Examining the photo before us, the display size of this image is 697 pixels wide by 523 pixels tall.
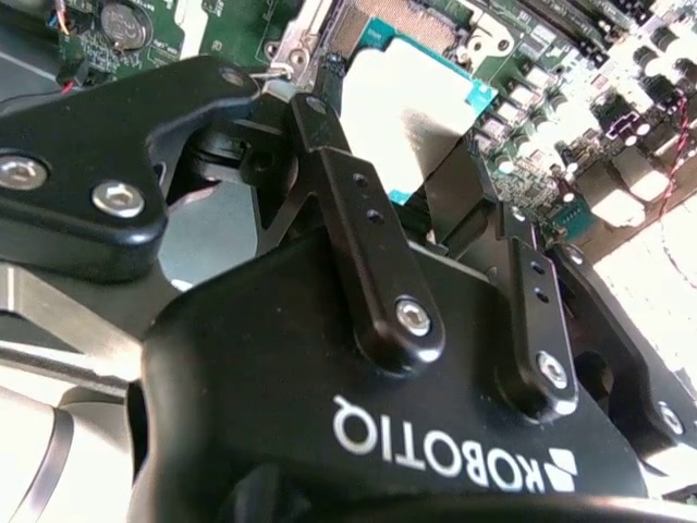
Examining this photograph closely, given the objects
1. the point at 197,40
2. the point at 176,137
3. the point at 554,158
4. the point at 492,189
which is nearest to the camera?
the point at 176,137

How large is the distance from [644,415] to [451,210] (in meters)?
0.070

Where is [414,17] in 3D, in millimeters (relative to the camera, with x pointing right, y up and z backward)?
(30, 108, -191)

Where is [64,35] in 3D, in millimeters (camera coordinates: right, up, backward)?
(-139, 111, -210)

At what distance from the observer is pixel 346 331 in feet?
0.206

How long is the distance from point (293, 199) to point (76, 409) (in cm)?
30.8

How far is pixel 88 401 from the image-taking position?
0.315 metres

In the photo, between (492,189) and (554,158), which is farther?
(554,158)

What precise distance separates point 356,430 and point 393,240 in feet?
0.106

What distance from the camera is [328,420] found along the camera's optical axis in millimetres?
52

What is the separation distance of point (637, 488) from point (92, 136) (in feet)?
0.334

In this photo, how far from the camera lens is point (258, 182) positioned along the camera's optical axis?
0.101 meters

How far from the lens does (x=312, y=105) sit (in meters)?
0.101

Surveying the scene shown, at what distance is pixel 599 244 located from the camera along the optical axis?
25.3 cm

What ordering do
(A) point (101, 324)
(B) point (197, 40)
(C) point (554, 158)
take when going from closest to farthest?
(A) point (101, 324) < (B) point (197, 40) < (C) point (554, 158)

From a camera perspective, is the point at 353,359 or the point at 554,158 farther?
the point at 554,158

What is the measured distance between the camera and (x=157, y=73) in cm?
8.4

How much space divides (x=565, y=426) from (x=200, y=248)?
0.170 metres

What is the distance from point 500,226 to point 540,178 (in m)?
0.172

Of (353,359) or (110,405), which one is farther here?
(110,405)

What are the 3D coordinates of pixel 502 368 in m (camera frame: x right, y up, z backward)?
(0.025, -0.017, -0.070)

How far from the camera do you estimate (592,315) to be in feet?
0.327

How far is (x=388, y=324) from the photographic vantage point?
59 millimetres
